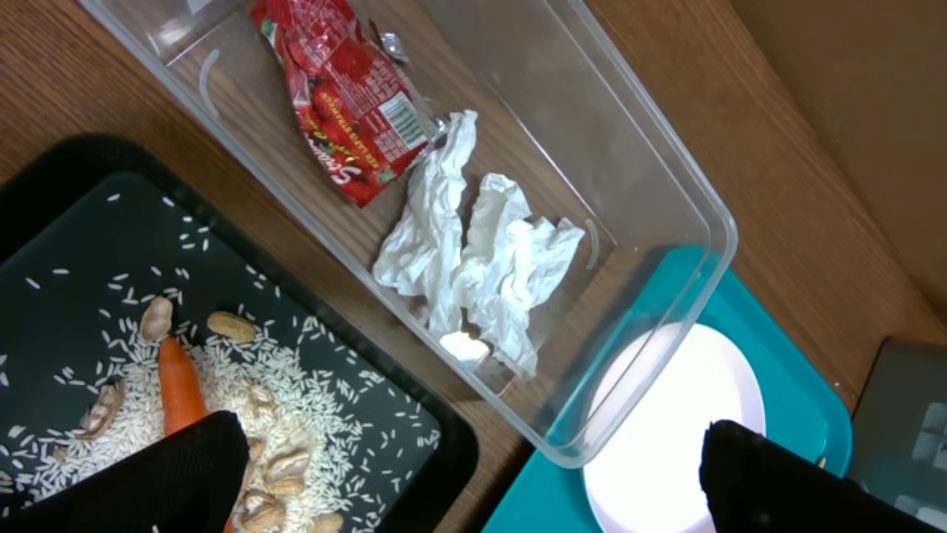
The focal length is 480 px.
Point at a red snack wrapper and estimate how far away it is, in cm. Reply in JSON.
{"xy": [366, 131], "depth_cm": 27.9}
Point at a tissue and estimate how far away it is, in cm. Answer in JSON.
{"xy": [419, 258], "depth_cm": 29.7}
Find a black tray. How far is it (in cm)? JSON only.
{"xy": [64, 227], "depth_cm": 24.4}
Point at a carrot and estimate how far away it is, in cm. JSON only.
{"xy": [182, 400], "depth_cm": 24.3}
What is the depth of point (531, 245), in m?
0.32
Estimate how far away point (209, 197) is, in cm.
27.2
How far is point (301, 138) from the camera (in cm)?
29.0
